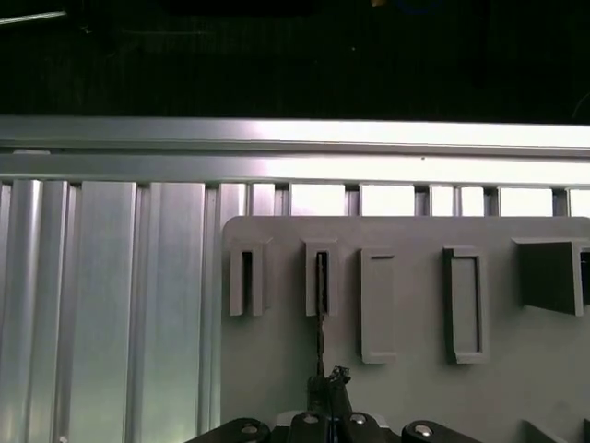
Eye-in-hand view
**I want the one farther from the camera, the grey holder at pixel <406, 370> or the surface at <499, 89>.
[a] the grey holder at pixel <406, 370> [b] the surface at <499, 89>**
[b]

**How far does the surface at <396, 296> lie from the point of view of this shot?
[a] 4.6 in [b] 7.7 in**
[b]

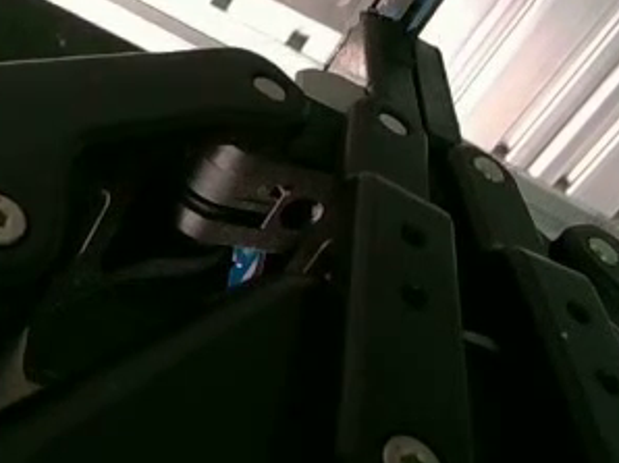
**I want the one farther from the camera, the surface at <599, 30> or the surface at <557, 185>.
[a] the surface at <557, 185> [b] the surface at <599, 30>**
[a]

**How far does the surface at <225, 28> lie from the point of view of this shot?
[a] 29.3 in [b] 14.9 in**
[b]

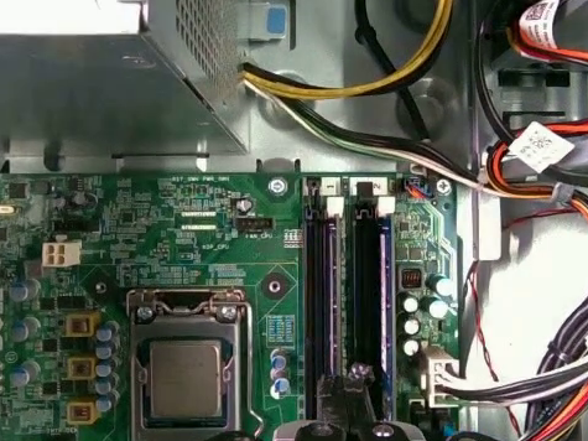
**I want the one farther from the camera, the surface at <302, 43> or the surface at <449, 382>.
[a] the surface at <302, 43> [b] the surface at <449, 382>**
[a]

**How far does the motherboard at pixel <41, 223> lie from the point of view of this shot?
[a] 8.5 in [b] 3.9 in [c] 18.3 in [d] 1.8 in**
[a]

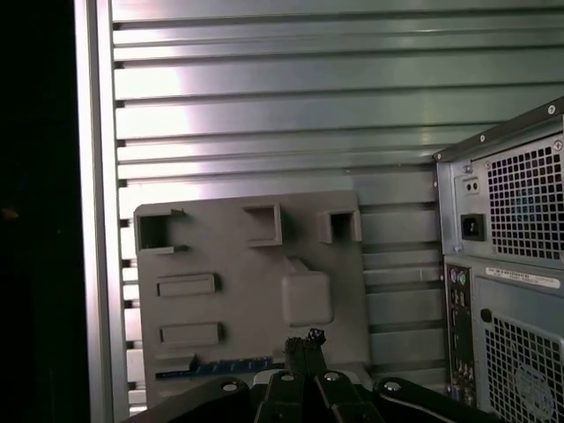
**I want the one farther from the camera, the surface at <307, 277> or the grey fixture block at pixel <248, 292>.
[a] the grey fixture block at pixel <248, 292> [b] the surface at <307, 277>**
[a]

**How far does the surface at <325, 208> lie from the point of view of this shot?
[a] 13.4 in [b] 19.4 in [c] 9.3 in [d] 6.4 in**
[a]

